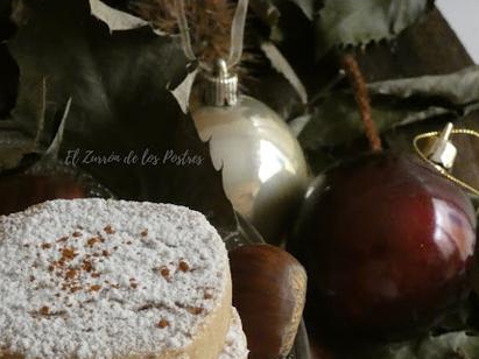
Could you tell me whether the gold ornament cap located at [442, 148] would fit into a gap 0.8 inches wide? Yes or no? Yes
I'm curious how long the pearl white christmas ornament located at [252, 154] is. 1.9 inches
The ornament metal cap located at [222, 86] — how wide is it in reality? 0.3 inches
how far is it the round cookie located at [104, 303] to the gold ornament cap located at [442, 148] 5.8 inches
